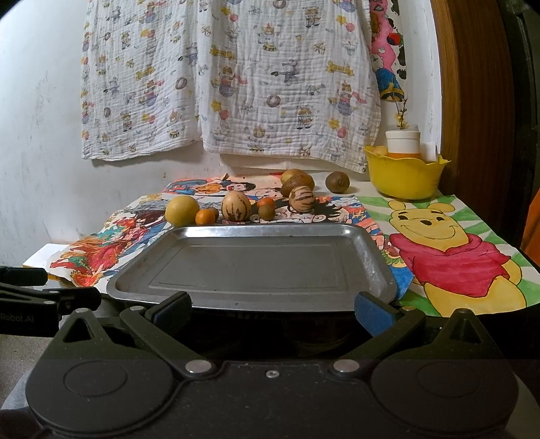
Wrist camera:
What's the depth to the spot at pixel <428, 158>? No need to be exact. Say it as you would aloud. nineteen inches
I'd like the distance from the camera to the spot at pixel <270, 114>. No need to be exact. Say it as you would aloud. twenty-four inches
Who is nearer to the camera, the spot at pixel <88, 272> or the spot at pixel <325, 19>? the spot at pixel <88, 272>
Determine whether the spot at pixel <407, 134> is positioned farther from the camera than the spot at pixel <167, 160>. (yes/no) no
